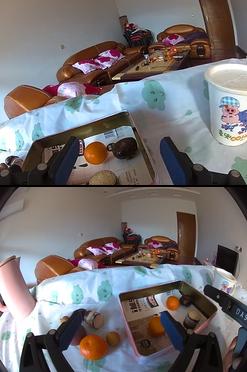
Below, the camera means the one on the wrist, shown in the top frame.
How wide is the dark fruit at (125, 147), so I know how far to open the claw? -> Around 3.9 centimeters
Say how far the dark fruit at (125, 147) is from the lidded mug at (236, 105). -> Around 15.7 centimeters
